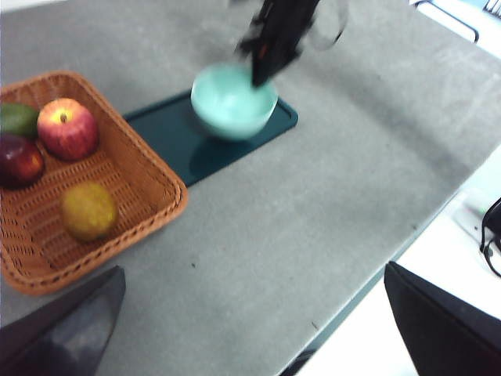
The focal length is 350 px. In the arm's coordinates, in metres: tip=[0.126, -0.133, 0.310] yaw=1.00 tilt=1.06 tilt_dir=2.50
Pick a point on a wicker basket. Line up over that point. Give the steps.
Wicker basket: pixel (149, 160)
Spot straight below the gripper: below the image
Gap right in the image ~ -0.104 m
Gap up in the image ~ 0.248 m
Image right, in the arm's axes = (cos(yaw), sin(yaw)) = (cos(1.00), sin(1.00)) = (0.540, 0.841)
Image up, in the arm's axes = (-sin(yaw), cos(yaw)) = (-0.841, 0.540)
Move = gap right * image right + gap up * image up = -0.104 * (0.540, 0.841) + 0.248 * (-0.841, 0.540) = (-0.265, 0.046) m
Target = tip + move = (0.126, -0.133) + (-0.265, 0.046) = (-0.139, -0.087) m
Length of the move = sqrt((-0.265)**2 + 0.046**2) = 0.269 m
Lined up to begin with (within 0.02 m)? 0.269 >= 0.02, so no
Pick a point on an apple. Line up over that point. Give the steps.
Apple: pixel (67, 129)
Spot straight below the gripper: below the image
Gap right in the image ~ -0.204 m
Gap up in the image ~ 0.275 m
Image right, in the arm's axes = (cos(yaw), sin(yaw)) = (cos(1.00), sin(1.00)) = (0.540, 0.841)
Image up, in the arm's axes = (-sin(yaw), cos(yaw)) = (-0.841, 0.540)
Move = gap right * image right + gap up * image up = -0.204 * (0.540, 0.841) + 0.275 * (-0.841, 0.540) = (-0.341, -0.023) m
Target = tip + move = (0.126, -0.133) + (-0.341, -0.023) = (-0.215, -0.156) m
Length of the move = sqrt((-0.341)**2 + (-0.023)**2) = 0.342 m
Lined up to begin with (within 0.02 m)? 0.342 >= 0.02, so no
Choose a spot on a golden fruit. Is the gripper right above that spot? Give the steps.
Golden fruit: pixel (90, 210)
Spot straight below the gripper: below the image
Gap right in the image ~ -0.156 m
Gap up in the image ~ 0.177 m
Image right, in the arm's axes = (cos(yaw), sin(yaw)) = (cos(1.00), sin(1.00)) = (0.540, 0.841)
Image up, in the arm's axes = (-sin(yaw), cos(yaw)) = (-0.841, 0.540)
Move = gap right * image right + gap up * image up = -0.156 * (0.540, 0.841) + 0.177 * (-0.841, 0.540) = (-0.233, -0.036) m
Target = tip + move = (0.126, -0.133) + (-0.233, -0.036) = (-0.107, -0.169) m
Length of the move = sqrt((-0.233)**2 + (-0.036)**2) = 0.236 m
Lined up (within 0.02 m)? 0.236 >= 0.02, so no
